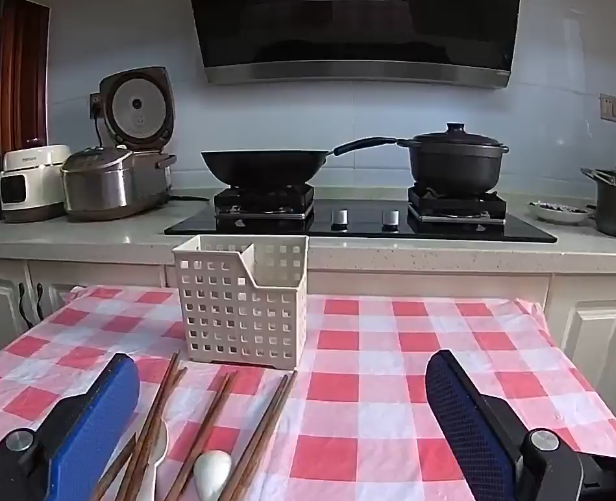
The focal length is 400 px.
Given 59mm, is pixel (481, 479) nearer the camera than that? nope
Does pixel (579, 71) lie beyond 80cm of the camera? yep
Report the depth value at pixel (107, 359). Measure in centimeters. 47.7
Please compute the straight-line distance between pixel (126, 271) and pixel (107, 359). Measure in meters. 0.301
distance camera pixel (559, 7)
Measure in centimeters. 100.0
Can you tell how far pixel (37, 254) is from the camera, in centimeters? 74.8
